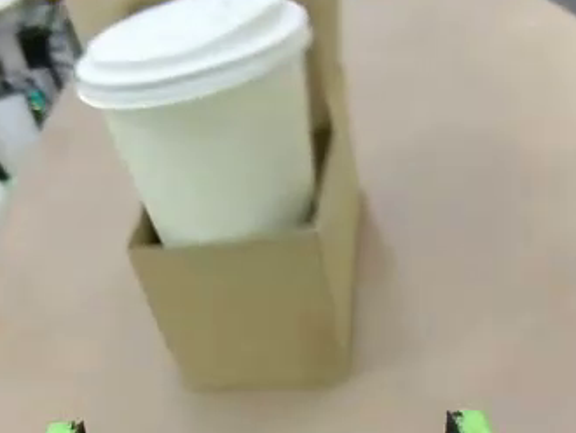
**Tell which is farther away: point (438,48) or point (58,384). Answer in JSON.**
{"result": "point (438,48)"}

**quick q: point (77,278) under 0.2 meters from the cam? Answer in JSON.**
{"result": false}

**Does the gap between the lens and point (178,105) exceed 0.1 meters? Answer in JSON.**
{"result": true}

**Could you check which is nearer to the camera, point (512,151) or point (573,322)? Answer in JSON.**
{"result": "point (573,322)"}

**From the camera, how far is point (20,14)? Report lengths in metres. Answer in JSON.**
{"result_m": 2.074}

